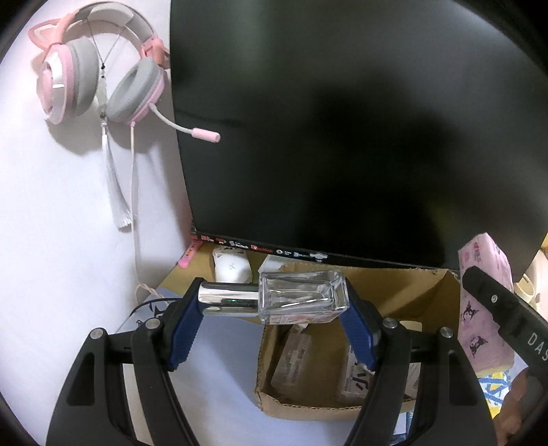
The spot at pixel <139, 159> vs the spot at pixel <188, 396>: is the first one farther from the camera?
yep
The spot at pixel <134, 219> vs the spot at pixel <192, 148>: is the first one farther from the camera?
yep
Give me the range from the camera to the spot at pixel <99, 256>. Answer in mm. Digits only.
237
